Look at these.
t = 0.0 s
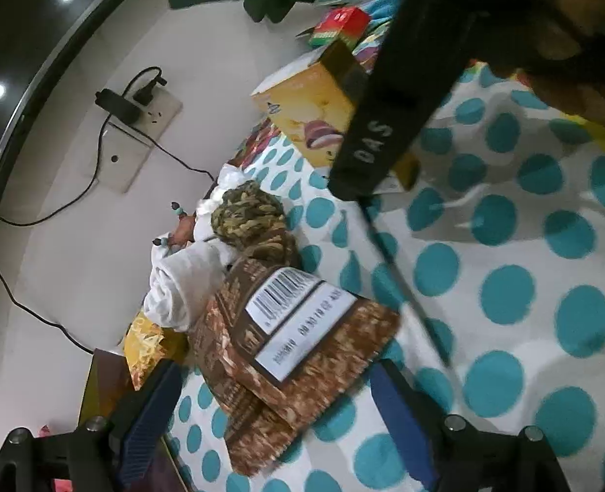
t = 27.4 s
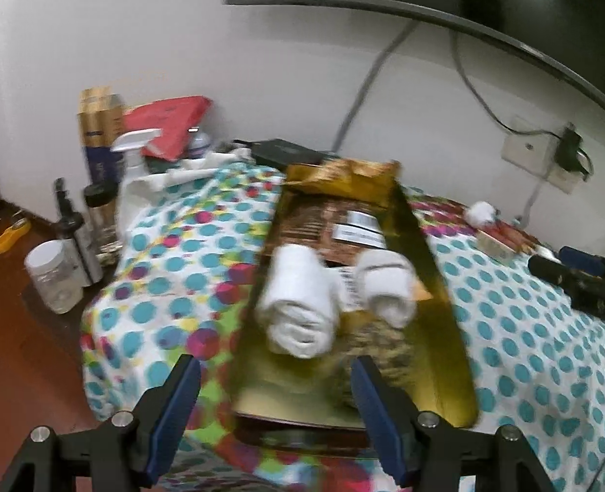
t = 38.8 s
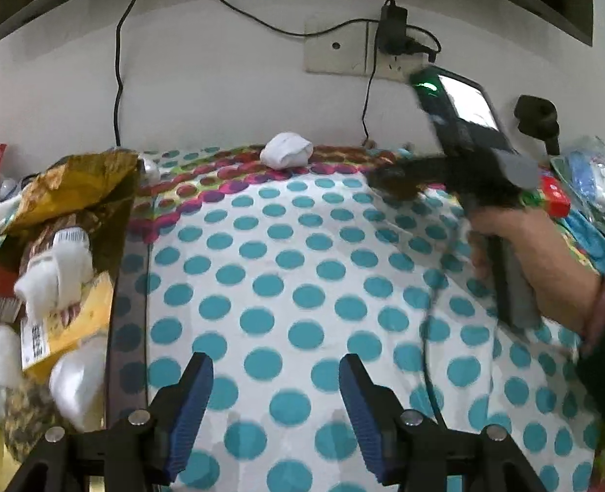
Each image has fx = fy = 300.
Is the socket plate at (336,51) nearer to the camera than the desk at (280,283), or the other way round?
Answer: The desk.
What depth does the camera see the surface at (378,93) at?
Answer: Approximately 40.3 cm.
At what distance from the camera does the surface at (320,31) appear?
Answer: Approximately 33.9 cm.
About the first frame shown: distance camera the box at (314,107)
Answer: Approximately 13.2 cm.
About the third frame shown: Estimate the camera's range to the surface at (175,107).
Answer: Approximately 40.2 cm.
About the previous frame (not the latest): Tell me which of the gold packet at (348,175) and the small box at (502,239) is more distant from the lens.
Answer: The small box.
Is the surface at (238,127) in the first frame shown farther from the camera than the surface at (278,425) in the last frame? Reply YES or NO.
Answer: YES.
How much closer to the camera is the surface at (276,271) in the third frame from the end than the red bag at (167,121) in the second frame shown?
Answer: 38.9 cm.
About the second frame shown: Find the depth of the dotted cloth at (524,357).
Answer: Approximately 24.2 cm.
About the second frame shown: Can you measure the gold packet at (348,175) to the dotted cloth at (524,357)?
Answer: Approximately 27.7 cm.
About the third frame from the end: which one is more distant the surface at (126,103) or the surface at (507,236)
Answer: The surface at (126,103).
